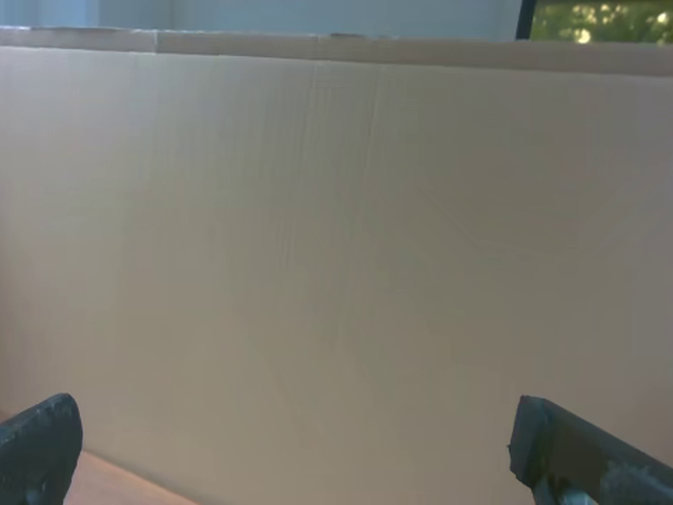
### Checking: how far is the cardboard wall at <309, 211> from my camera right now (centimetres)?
64.6 centimeters.

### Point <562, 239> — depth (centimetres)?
55.2 centimeters.

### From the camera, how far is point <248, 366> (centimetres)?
71.5 centimeters.

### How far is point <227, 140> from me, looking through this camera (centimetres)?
67.0 centimeters.

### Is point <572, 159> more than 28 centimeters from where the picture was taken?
Yes.

